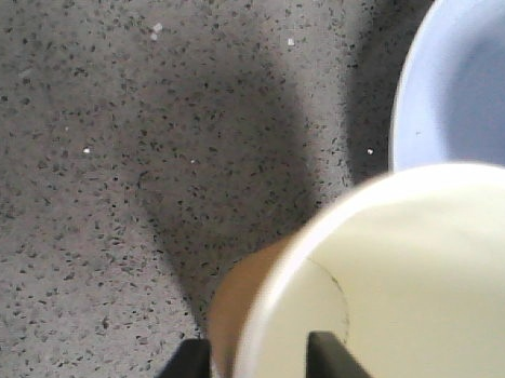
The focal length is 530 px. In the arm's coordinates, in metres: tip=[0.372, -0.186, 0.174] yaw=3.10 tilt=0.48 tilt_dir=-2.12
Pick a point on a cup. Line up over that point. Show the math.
Cup: at (461, 278)
Spot straight below the gripper: (226, 343)
Gap right in the image ≈ 0.056 m
Gap up in the image ≈ 0.019 m
Image right, in the arm's axes = (cos(yaw), sin(yaw)) = (cos(3.10), sin(3.10)) = (-0.999, 0.042)
Image up, in the arm's axes = (-sin(yaw), cos(yaw)) = (-0.042, -0.999)
Move = gap right × image right + gap up × image up = 0.056 × (-0.999, 0.042) + 0.019 × (-0.042, -0.999) = (-0.057, -0.017) m
Goal = tip + move = (0.372, -0.186) + (-0.057, -0.017) = (0.315, -0.203) m
Length of the move = √((-0.057)² + (-0.017)²) = 0.059 m
Already lined up (within 0.02 m)? 0.059 ≥ 0.02, so no
